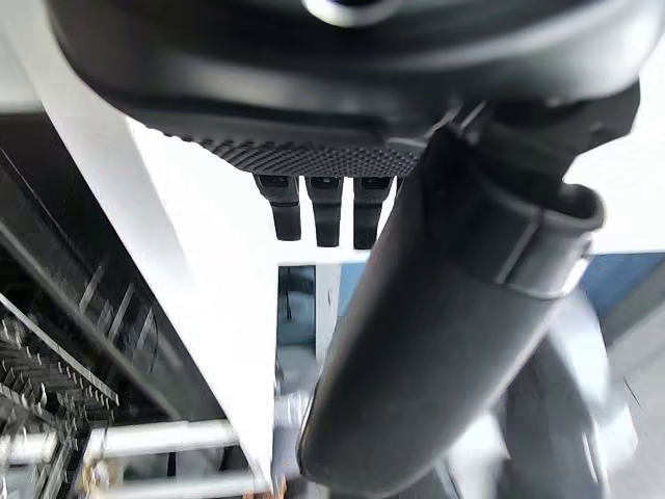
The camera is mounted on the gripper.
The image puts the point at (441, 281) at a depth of 5.6 centimeters.
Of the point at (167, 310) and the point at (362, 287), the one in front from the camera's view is the point at (362, 287).
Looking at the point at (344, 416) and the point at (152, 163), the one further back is the point at (152, 163).
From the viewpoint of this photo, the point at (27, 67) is 14.0 centimeters away.
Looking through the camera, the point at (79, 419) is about 55.1 centimeters away.
